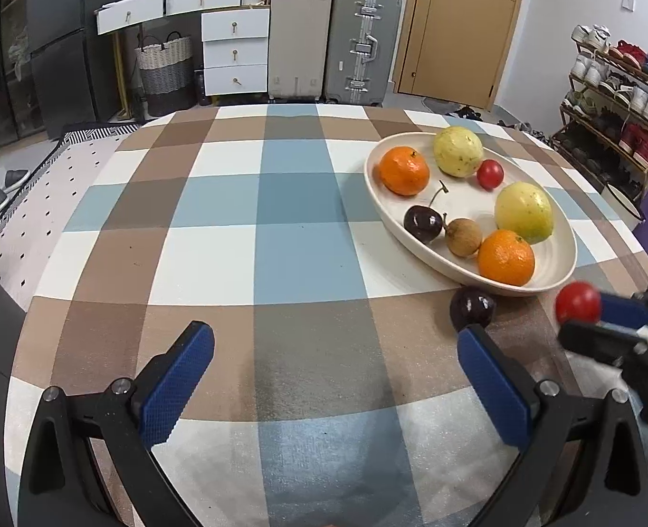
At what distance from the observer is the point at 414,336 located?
0.174m

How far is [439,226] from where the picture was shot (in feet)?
0.683

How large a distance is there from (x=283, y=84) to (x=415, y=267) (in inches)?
63.62

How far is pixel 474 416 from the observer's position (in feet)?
0.457

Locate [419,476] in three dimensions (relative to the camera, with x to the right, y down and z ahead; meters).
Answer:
(0.048, 0.113, 0.118)

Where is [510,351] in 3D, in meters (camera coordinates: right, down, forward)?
(0.129, 0.064, 0.168)

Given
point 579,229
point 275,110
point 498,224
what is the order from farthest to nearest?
point 275,110, point 579,229, point 498,224

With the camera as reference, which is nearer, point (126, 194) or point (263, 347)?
point (263, 347)

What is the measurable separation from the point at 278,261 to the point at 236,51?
1.625 m

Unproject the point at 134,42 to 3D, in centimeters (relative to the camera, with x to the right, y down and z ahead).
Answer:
(-125.4, -137.1, 116.3)

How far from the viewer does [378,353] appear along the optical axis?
16.6cm

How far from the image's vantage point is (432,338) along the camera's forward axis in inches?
6.87

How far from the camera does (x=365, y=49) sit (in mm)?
1261

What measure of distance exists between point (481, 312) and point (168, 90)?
6.273ft

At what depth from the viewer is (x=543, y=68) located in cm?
139.7

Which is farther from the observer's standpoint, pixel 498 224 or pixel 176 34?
pixel 176 34

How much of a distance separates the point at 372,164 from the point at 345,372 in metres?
0.183

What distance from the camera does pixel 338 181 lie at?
0.894ft

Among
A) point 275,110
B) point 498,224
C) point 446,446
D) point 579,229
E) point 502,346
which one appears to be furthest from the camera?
point 275,110

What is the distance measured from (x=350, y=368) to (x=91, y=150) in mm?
1853

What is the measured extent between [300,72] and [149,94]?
97.2cm

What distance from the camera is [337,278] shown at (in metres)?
0.199

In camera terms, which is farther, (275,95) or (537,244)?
(275,95)
